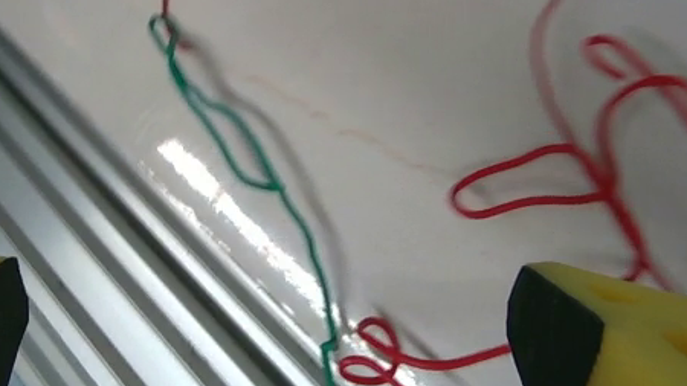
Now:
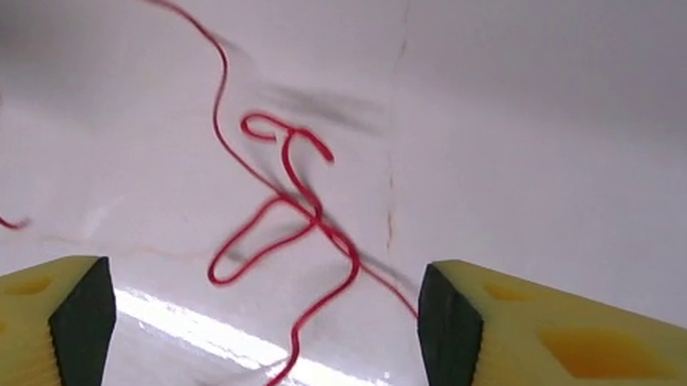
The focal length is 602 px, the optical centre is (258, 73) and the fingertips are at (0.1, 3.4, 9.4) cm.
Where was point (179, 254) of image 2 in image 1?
[412, 160]
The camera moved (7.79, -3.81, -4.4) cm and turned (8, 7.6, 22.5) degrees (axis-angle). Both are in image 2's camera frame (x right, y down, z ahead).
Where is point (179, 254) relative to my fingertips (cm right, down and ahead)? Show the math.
In image 1: (412, 160)
Lens distortion: small
Corrected for the turn = (412, 160) rotated by (-8, -7.6, -22.5) degrees = (371, 192)
Shift in x = 371 - 179 = 192 px
Pixels from centre = 371 - 258 = 113 px
Depth = (focal length × move right - pixels from centre × move ahead) / shift = (602 × 7.79 - 113 × (-4.4)) / 192 = (4689.58 - (-497.2)) / 192 = 5186.78 / 192 = 27.0 cm
Right of the camera = (x - centre x) × depth / focal length = (179 - 258) × 27.0 / 602 = -3.5 cm
Down from the camera = (y - centre y) × depth / focal length = (254 - 73) × 27.0 / 602 = 8.1 cm
Offset = (right, down, depth) - fingertips = (-3.5, 8.1, 27.0) - (0.1, 3.4, 9.4) = (-3.6, 4.7, 17.6) cm
Between the fingers? no
